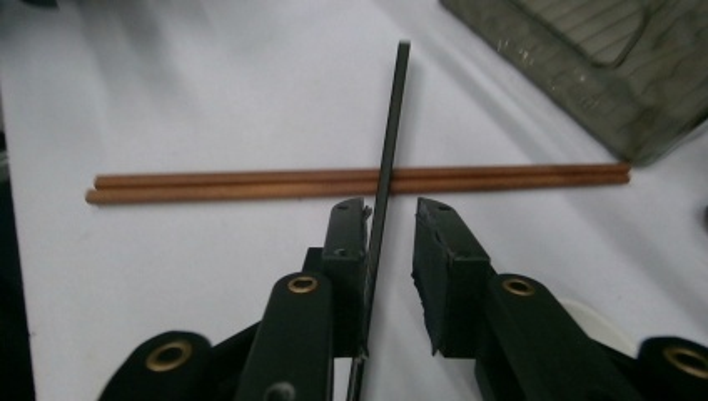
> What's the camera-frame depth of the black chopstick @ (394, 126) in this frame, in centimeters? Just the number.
17.7
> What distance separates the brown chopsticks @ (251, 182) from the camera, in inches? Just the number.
6.8
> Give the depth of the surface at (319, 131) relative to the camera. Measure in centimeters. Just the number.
18.8
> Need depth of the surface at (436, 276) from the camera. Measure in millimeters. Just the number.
80
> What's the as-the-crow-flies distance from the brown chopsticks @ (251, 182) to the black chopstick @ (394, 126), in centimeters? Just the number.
7.4
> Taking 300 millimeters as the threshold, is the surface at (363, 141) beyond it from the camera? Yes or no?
no
